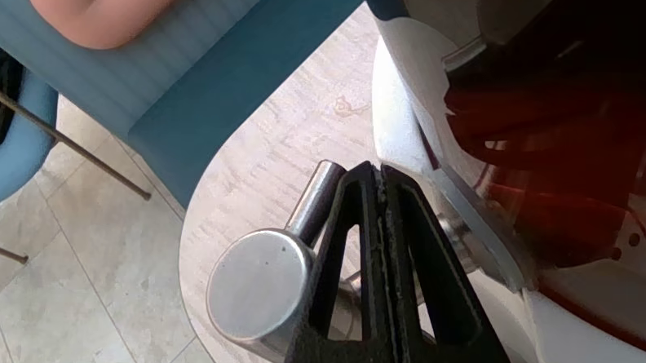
<question>Which object, point [274, 49] or point [333, 102], has more distance to the camera? Answer in JSON.</question>
<answer>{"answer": "point [274, 49]"}</answer>
<question>Need depth of point [187, 8] from the camera. Give it in cm. Answer in JSON.</question>
<answer>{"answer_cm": 105.6}</answer>
<question>Distance between point [249, 196] and point [49, 220] please
Give it in cm. Answer in JSON.</question>
<answer>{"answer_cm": 170.1}</answer>
<question>At what distance from the camera does point [196, 104] appear in cm? Answer in JSON.</question>
<answer>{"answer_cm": 103.2}</answer>
<question>Estimate how far from the lens point [249, 196] is. Give it in cm. Answer in JSON.</question>
<answer>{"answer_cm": 46.6}</answer>
<question>Point [48, 325] and point [49, 220]: which one is nearer to the camera? Answer in JSON.</question>
<answer>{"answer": "point [48, 325]"}</answer>
